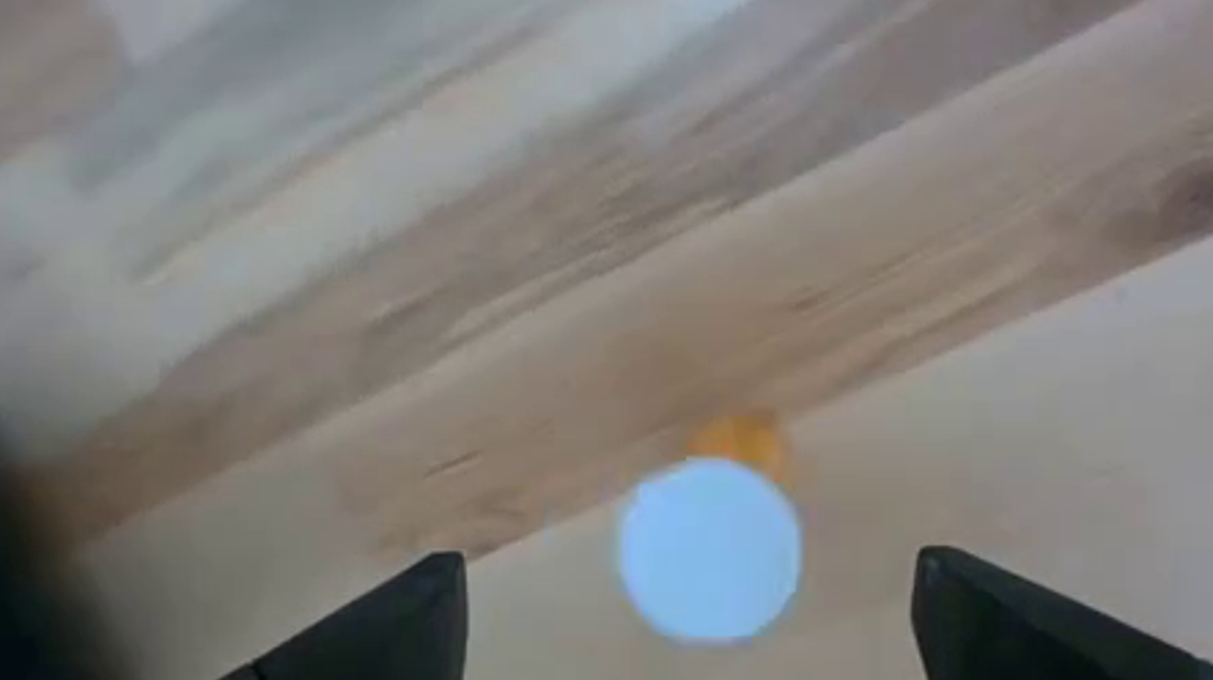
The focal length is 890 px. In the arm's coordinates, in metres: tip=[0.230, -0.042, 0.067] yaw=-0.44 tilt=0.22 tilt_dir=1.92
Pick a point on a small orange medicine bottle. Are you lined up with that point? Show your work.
Small orange medicine bottle: at (709, 552)
Spot straight below the gripper: (698, 544)
Error right in the image ≈ 0.002 m
Error up in the image ≈ -0.001 m
Image right, in the arm's axes = (cos(yaw), sin(yaw)) = (cos(-0.44), sin(-0.44)) = (0.905, -0.426)
Image up, in the arm's axes = (-sin(yaw), cos(yaw)) = (0.426, 0.905)
Move = error right × image right + error up × image up = 0.002 × (0.905, -0.426) + (-0.001) × (0.426, 0.905) = (0.001, -0.002) m
Goal = tip + move = (0.230, -0.042) + (0.001, -0.002) = (0.231, -0.044) m
Distance to move = √(0.001² + (-0.002)²) = 0.002 m
Lined up (within 0.02 m)? 0.002 < 0.02, so yes
